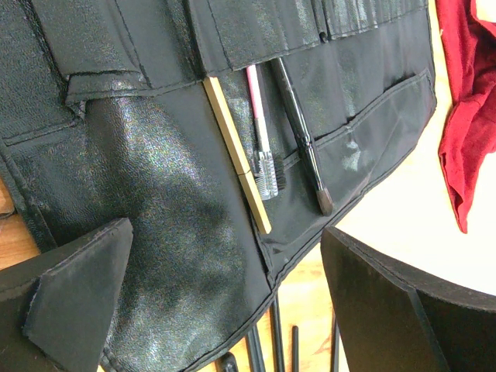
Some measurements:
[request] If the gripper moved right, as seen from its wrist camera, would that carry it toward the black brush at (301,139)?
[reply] yes
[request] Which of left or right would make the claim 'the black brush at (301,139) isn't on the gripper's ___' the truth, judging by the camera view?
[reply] left
